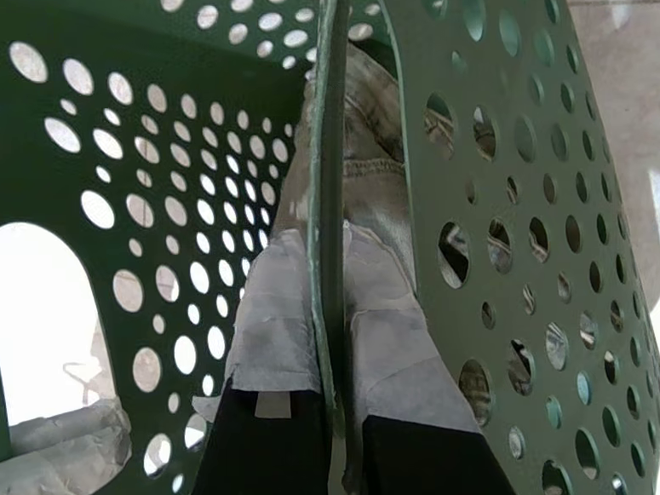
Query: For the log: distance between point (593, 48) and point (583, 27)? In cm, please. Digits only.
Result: 2.2
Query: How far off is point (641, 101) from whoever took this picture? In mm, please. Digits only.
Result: 516
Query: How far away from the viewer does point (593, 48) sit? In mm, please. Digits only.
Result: 522
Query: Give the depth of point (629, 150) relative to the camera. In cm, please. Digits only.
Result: 52.2
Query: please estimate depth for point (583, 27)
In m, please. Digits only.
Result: 0.524
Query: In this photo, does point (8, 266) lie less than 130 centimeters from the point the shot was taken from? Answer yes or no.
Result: Yes.
